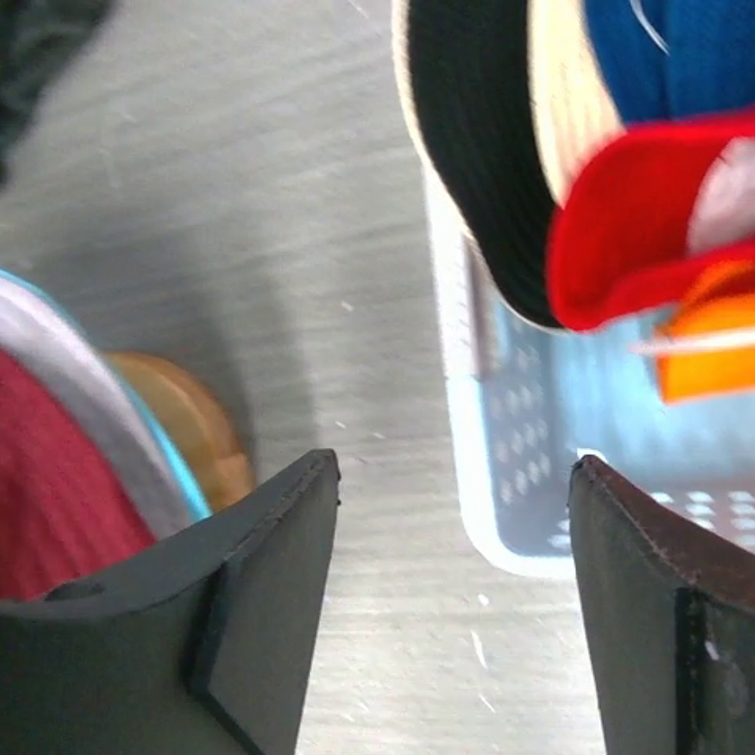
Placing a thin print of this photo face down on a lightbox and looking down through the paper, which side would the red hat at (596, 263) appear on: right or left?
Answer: left
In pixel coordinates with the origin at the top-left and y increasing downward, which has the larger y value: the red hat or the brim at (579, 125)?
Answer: the red hat
